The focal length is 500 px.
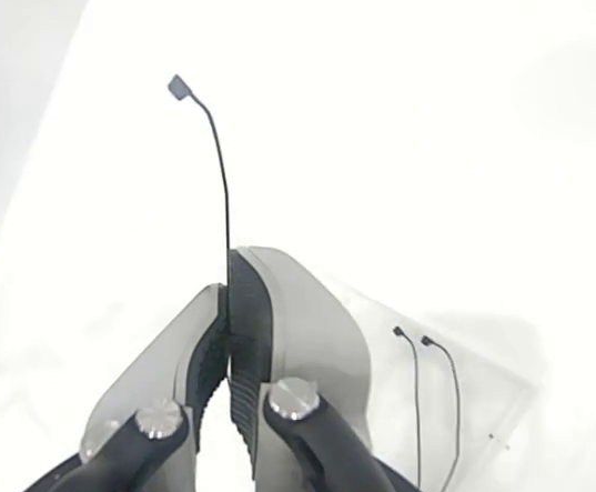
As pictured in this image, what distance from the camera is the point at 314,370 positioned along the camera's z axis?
0.096 meters

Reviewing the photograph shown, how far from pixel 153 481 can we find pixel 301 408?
27 mm

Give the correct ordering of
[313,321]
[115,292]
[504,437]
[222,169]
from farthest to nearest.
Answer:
1. [115,292]
2. [222,169]
3. [504,437]
4. [313,321]

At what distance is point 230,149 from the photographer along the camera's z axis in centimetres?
29.4

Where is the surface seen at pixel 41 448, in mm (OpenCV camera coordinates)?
(-178, 140, 308)

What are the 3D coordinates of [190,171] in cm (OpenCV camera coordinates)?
(-6.9, -4.5, 30.2)

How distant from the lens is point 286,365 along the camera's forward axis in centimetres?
9.6

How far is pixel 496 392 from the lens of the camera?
219 millimetres

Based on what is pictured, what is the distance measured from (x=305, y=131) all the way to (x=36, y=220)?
219 millimetres

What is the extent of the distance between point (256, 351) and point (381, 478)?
0.039 meters

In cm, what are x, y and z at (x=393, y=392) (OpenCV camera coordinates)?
(4.2, 6.9, 23.4)

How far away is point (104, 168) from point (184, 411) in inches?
11.25

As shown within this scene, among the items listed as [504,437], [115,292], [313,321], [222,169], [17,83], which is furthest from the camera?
[17,83]

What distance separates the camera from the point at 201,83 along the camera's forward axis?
1.021 ft

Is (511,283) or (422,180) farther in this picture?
(422,180)

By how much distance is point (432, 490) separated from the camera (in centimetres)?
22.0

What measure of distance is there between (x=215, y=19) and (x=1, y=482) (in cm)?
35.0

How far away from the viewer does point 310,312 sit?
105 mm

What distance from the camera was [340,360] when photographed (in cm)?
9.8

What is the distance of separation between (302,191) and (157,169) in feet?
0.342

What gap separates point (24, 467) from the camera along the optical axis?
12.24 inches

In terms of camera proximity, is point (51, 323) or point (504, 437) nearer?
point (504, 437)

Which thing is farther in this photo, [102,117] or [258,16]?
[102,117]
